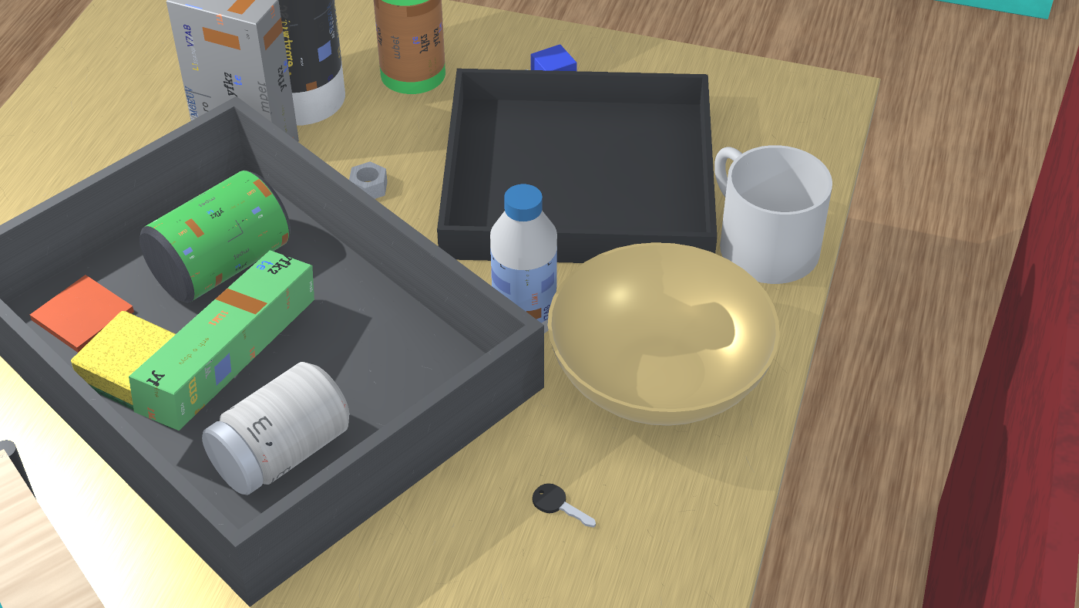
If I drew a straight line from point (841, 251) to the can located at (215, 235), how long would it be?
[a] 125 cm
[b] 204 cm
[c] 77 cm
a
What is the direct line distance between the bowl located at (663, 332) and the tile located at (79, 312)?
[a] 25 cm
[b] 18 cm
[c] 49 cm
[d] 35 cm
c
How far is the nut located at (371, 176) to point (710, 376)?
[a] 39 cm
[b] 76 cm
[c] 299 cm
[d] 151 cm
a
